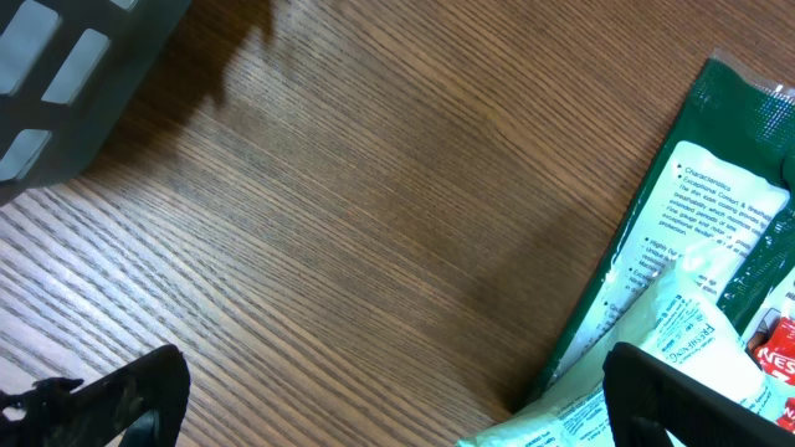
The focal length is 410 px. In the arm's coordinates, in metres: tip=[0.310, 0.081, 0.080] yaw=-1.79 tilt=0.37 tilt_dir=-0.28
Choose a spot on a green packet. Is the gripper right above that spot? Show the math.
Green packet: at (711, 212)
Going straight down, the gripper lands at: (392, 280)
Error right in the picture ~ 0.140 m
Error up in the picture ~ 0.033 m
Picture right, in the arm's axes = (cos(yaw), sin(yaw)) = (cos(-1.79), sin(-1.79)) = (-0.217, -0.976)
Picture up, in the arm's axes = (-sin(yaw), cos(yaw)) = (0.976, -0.217)
Move = error right * picture right + error up * picture up = 0.140 * (-0.217, -0.976) + 0.033 * (0.976, -0.217) = (0.002, -0.144) m
Target = tip + move = (0.310, 0.081) + (0.002, -0.144) = (0.312, -0.063) m
Distance to move = sqrt(0.002**2 + (-0.144)**2) = 0.144 m
Lined up (within 0.02 m)? 0.144 >= 0.02, so no
